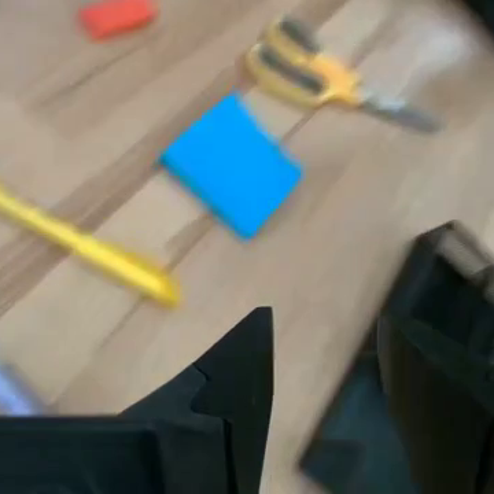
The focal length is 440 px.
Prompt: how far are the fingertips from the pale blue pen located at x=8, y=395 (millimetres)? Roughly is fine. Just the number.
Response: 173

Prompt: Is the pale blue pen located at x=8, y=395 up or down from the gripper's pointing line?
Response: down

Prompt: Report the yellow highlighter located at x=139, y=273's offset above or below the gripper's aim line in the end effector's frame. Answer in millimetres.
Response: down by 43

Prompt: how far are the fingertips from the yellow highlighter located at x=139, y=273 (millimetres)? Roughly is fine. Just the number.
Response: 162

